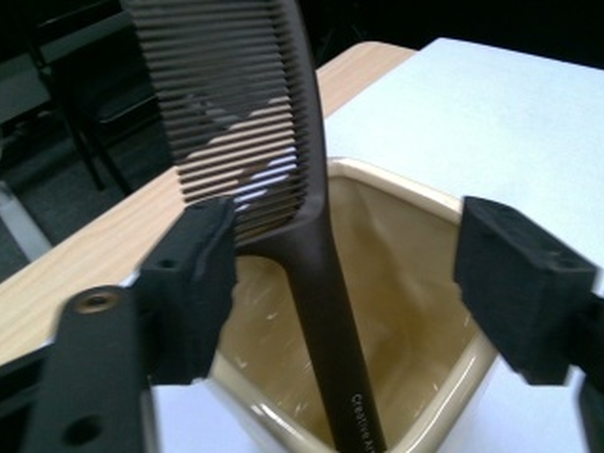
Operator: I want to know how far pixel (131, 261) is from the camera. Report lengths in cm.
Robot: 30cm
Operator: Distance from camera to pixel (293, 206) minus distance to pixel (83, 333): what is it in cm?
Robot: 5cm
Operator: Tell me the distance between the camera and pixel (270, 33). Report lengths in cm.
Robot: 10cm
Operator: Please compute the straight-line distance between pixel (25, 412) and pixel (333, 340). Report lengths in cm.
Robot: 7cm
